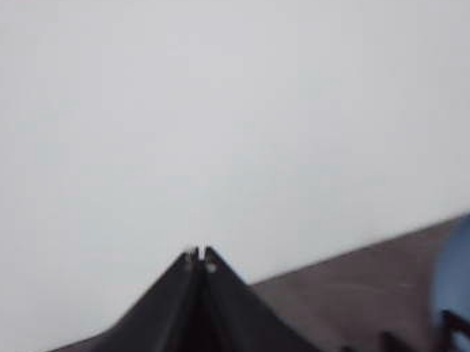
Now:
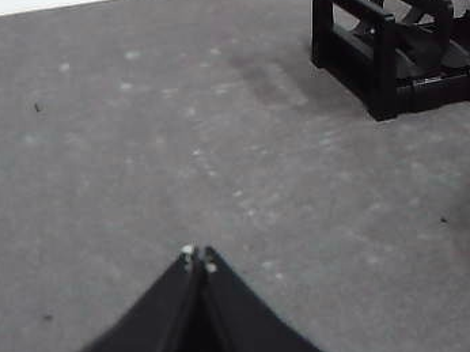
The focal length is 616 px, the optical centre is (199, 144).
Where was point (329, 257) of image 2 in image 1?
out of view
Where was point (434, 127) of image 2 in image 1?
out of view
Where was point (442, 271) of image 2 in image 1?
out of view
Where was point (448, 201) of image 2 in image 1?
out of view
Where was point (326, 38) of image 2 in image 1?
out of view
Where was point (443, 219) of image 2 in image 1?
out of view
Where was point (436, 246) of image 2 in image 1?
out of view
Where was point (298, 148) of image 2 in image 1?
out of view
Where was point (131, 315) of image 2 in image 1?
on the gripper
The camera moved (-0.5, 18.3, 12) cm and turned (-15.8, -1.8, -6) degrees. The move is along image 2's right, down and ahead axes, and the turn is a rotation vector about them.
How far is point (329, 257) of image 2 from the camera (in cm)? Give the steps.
Same point in image 1: out of view, so can't triangulate
Depth: about 32.9 cm
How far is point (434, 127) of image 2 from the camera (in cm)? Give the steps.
Same point in image 1: out of view, so can't triangulate
Depth: about 43.5 cm
